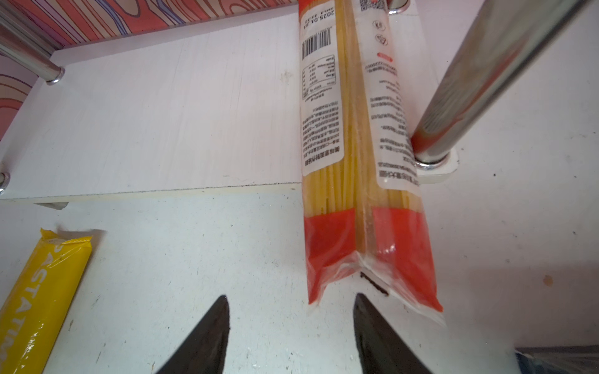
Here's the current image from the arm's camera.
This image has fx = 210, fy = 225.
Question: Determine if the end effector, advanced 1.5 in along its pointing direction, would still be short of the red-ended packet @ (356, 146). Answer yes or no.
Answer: yes

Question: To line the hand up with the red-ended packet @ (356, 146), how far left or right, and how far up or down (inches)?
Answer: right: 1.7 in, up: 2.0 in

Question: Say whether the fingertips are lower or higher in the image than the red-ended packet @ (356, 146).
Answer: lower

